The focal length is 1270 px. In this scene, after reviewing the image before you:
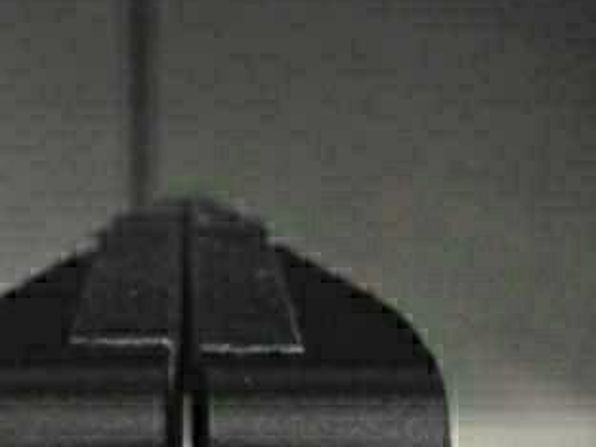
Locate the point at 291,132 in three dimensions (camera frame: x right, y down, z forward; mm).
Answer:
(-4, -55, 762)

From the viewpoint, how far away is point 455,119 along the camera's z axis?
31.40 inches

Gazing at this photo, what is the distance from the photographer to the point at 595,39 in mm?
777

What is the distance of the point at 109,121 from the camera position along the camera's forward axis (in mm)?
720

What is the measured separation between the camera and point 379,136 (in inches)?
30.83

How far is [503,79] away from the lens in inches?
31.16

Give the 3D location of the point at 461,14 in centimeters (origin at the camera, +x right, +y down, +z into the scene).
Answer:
(9.4, -12.1, 74.2)

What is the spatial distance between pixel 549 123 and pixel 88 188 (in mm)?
293

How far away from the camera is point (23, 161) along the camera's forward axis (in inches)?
29.11

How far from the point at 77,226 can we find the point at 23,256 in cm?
3.8

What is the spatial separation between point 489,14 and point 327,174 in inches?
5.44

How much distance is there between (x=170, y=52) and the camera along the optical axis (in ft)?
2.338

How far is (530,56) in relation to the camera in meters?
0.780

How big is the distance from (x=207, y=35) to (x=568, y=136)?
25.5 centimetres

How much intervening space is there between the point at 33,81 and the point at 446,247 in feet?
0.985

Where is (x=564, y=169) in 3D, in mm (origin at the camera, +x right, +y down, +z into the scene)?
(170, -35, 831)

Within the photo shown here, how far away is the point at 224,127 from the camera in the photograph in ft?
2.490

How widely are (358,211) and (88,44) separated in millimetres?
219
